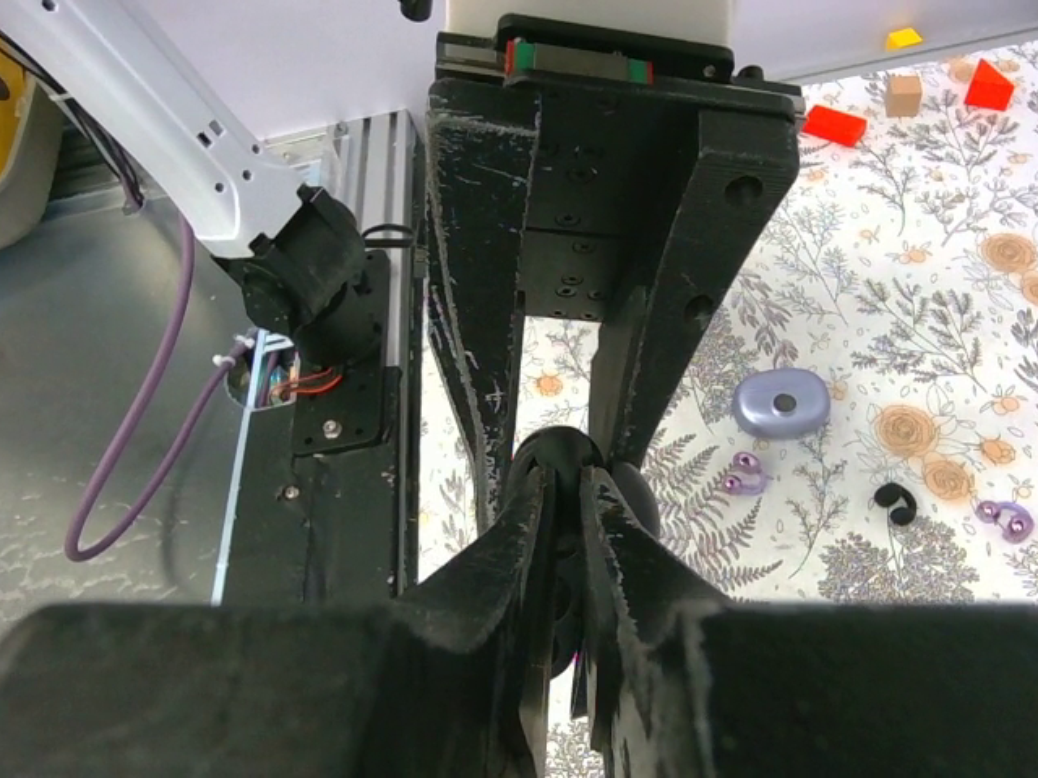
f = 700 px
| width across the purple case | 6.4 cm |
